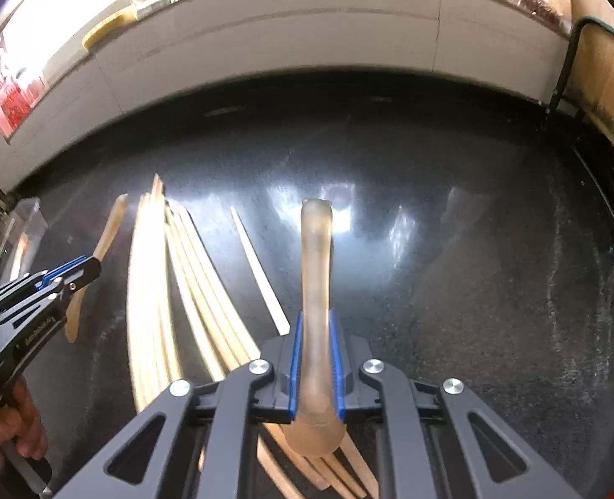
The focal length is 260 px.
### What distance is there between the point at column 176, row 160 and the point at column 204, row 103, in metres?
I get 0.100 metres.

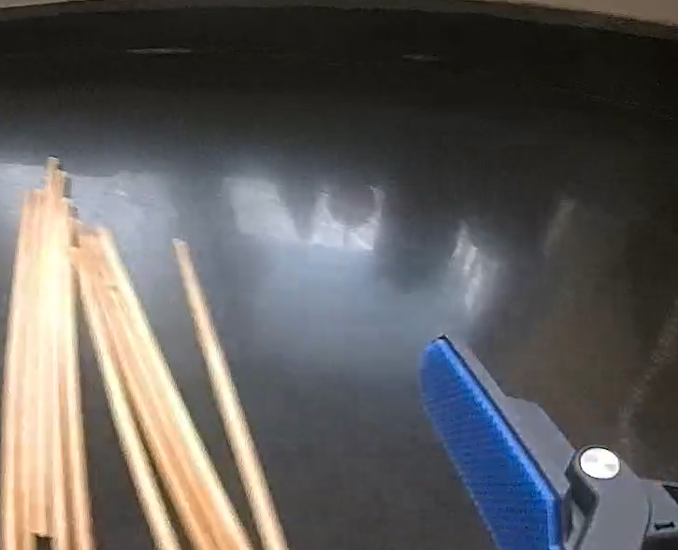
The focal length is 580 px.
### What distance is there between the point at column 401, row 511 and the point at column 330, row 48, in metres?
I get 0.308 metres.

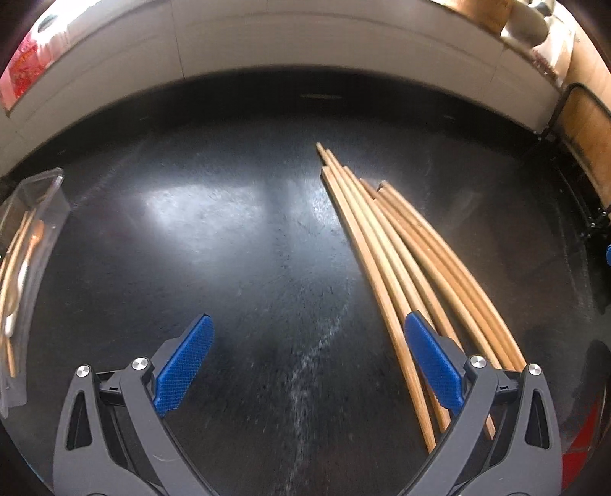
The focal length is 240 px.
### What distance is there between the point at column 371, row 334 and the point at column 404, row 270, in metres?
I get 0.046 metres.

